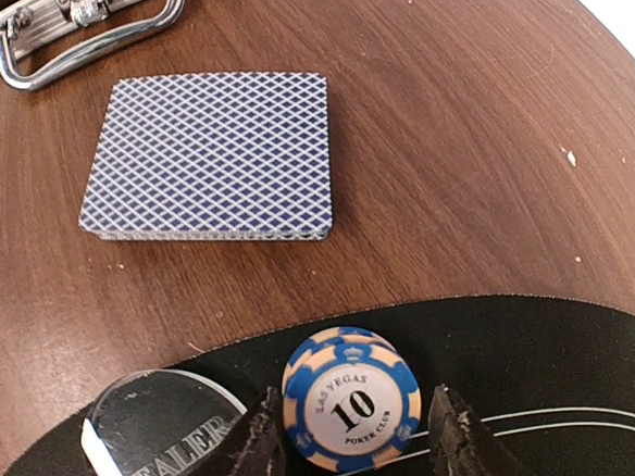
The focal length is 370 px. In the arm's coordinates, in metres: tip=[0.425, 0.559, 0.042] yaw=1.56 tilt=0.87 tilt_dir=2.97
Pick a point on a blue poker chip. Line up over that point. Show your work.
Blue poker chip: at (351, 402)
Where the gripper would land: (357, 409)
Offset right in the picture ≈ -0.001 m
Offset up in the picture ≈ 0.002 m
Picture right, in the arm's axes = (cos(yaw), sin(yaw)) = (cos(1.56), sin(1.56)) = (0.011, 1.000)
Picture up, in the arm's axes = (-sin(yaw), cos(yaw)) = (-1.000, 0.011)
Move = offset right × picture right + offset up × picture up = -0.001 × (0.011, 1.000) + 0.002 × (-1.000, 0.011) = (-0.002, -0.001) m
Target = tip + move = (0.425, 0.559) + (-0.002, -0.001) = (0.423, 0.558) m
Length of the move = √((-0.002)² + (-0.001)²) = 0.002 m
Lined up before moving (within 0.02 m)? 0.002 < 0.02, so yes
